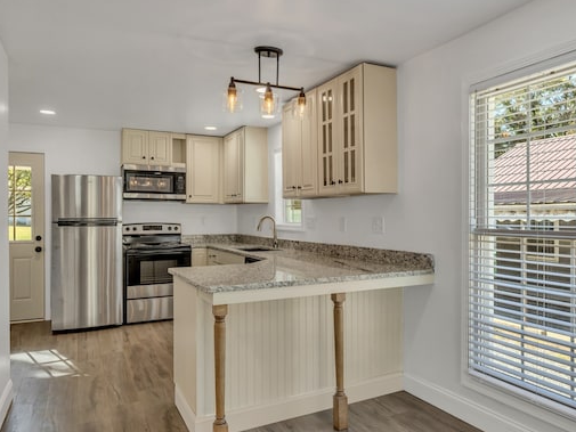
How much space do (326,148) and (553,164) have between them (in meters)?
1.60

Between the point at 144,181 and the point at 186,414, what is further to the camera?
the point at 144,181

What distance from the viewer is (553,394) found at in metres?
2.13

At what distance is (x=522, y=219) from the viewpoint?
7.55 feet

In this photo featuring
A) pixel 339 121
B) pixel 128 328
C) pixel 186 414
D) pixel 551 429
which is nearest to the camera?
pixel 551 429

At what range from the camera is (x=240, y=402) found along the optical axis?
99.5 inches

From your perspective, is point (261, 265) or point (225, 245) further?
point (225, 245)

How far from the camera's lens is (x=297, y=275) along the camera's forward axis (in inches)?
98.7

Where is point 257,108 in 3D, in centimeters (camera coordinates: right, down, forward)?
(-31, -107, 427)

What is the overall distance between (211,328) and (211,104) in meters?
2.38

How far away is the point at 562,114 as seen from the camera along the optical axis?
2105 mm

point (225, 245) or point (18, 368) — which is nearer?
point (18, 368)

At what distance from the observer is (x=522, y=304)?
7.48 feet

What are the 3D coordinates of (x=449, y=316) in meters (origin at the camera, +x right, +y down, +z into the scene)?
(1.03, 0.64, 2.72)

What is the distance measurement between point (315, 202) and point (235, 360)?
1982mm

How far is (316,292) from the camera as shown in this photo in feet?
7.89

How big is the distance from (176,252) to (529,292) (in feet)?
13.0

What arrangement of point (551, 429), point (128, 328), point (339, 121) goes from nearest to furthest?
point (551, 429)
point (339, 121)
point (128, 328)

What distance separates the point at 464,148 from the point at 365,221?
106 cm

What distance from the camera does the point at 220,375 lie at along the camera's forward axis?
2191 millimetres

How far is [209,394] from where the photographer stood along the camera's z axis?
2428 millimetres

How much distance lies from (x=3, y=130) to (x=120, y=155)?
2.72 metres

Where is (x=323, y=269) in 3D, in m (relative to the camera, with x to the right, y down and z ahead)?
(0.23, 0.35, 2.78)
